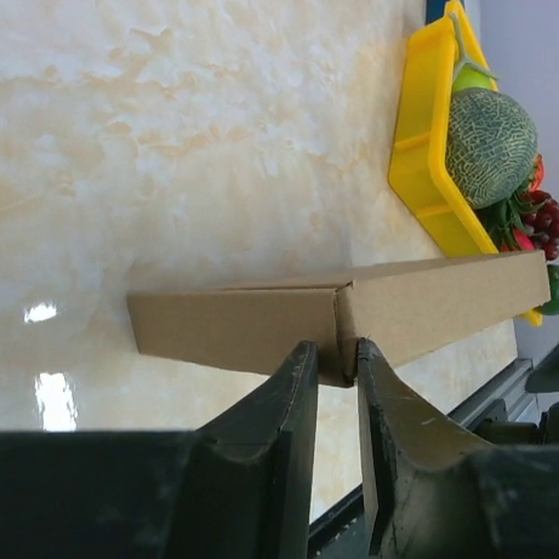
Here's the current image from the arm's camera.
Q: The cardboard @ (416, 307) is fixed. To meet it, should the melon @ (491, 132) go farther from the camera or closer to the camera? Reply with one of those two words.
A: closer
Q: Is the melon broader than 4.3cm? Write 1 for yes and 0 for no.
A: 1
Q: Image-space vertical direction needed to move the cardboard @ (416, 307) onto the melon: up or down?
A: up
